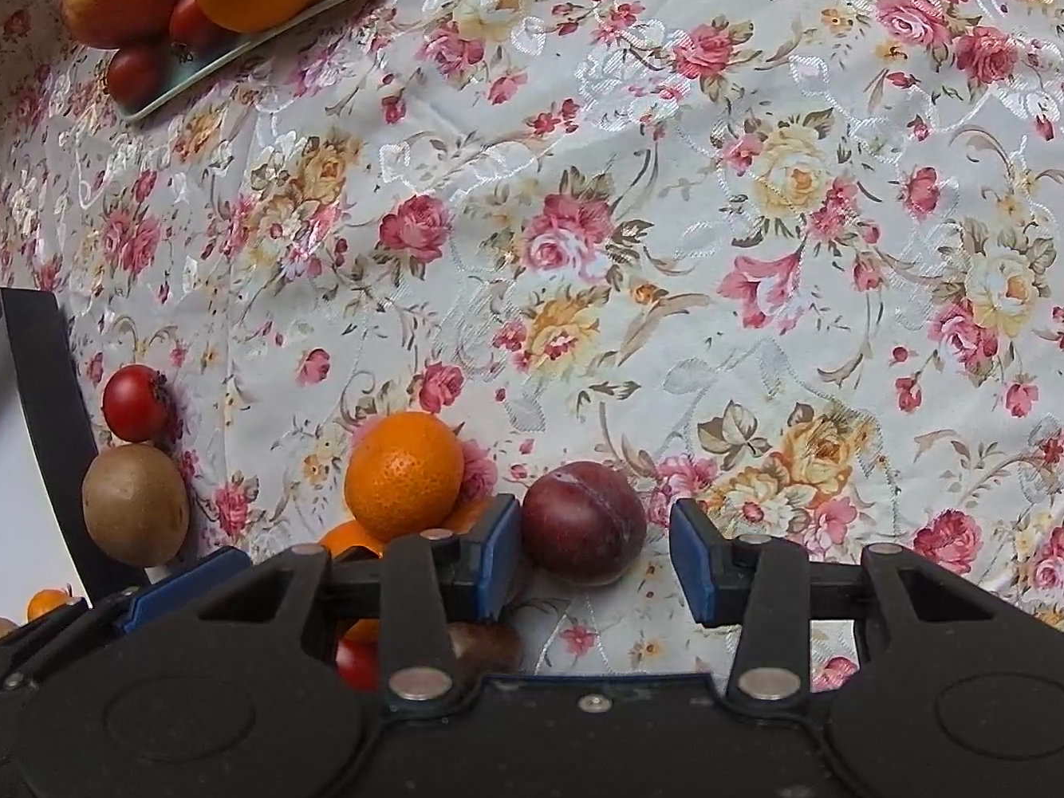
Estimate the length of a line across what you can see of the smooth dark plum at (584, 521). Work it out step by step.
Actual size ≈ 3.6 cm
Edges: (584, 461), (584, 585)
Size in the image = 585 - 461 = 124 px
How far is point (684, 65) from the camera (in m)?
0.18
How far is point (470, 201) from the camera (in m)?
0.18
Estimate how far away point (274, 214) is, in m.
0.20
